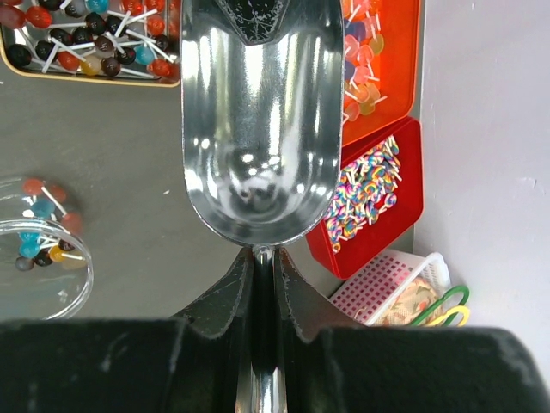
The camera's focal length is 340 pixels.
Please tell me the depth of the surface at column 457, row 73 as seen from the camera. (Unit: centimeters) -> Approximately 45.0 centimeters.
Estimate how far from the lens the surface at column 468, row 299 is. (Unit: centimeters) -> Approximately 62.4 centimeters.
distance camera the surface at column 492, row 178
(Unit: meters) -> Approximately 0.476 meters.
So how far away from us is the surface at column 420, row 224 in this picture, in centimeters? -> Approximately 64.2 centimeters.
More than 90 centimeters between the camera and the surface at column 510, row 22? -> No.
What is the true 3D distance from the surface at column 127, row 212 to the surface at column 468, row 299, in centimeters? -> Approximately 60.9 centimeters.
